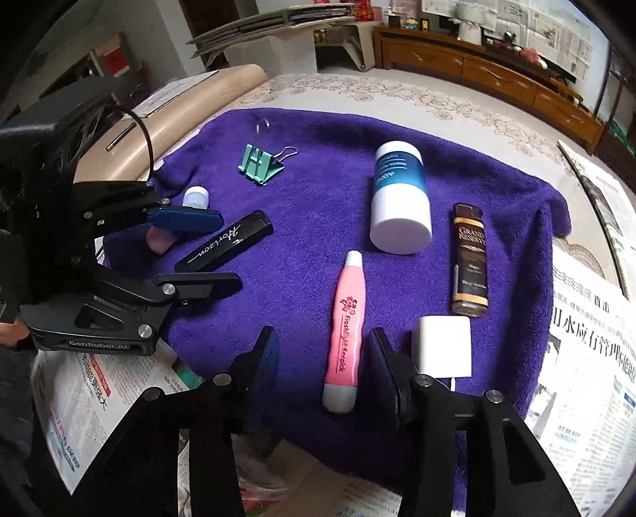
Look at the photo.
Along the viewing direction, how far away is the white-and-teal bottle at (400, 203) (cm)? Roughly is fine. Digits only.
12
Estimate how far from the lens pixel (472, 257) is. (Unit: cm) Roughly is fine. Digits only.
13
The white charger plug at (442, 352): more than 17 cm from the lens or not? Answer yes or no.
No.
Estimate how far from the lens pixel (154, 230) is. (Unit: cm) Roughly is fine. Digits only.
16
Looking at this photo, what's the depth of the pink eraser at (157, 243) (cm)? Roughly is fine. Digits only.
17
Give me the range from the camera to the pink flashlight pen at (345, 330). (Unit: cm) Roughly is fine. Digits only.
12
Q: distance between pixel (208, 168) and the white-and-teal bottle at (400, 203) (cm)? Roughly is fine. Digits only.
21
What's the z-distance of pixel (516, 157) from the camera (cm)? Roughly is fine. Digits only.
19
